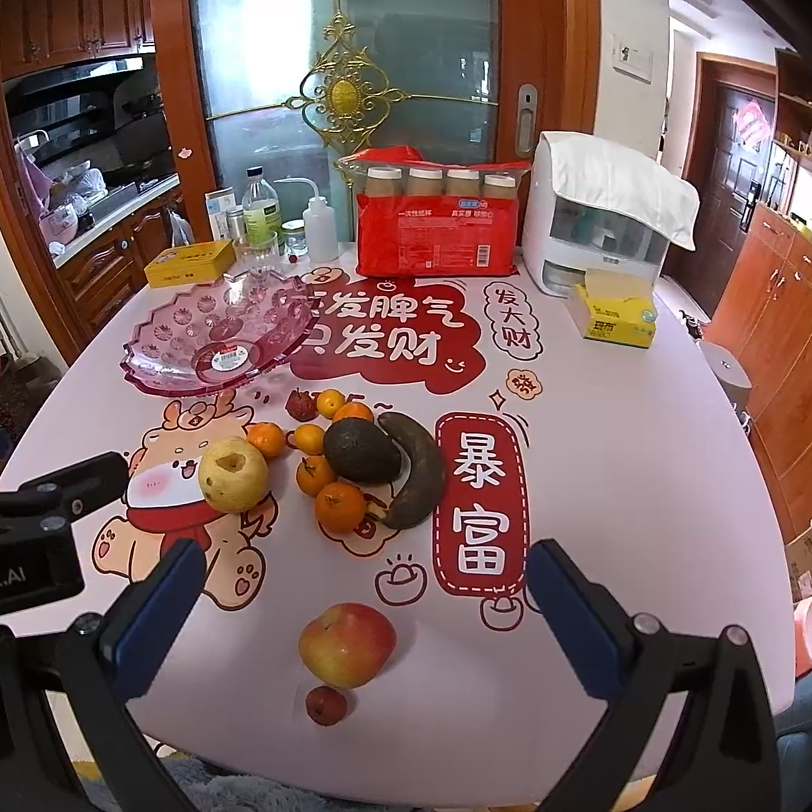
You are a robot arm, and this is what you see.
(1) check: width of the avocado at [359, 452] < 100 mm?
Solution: yes
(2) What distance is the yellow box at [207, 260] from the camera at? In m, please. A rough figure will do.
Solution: ~0.64 m
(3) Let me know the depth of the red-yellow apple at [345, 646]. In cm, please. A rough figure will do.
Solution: ~23 cm
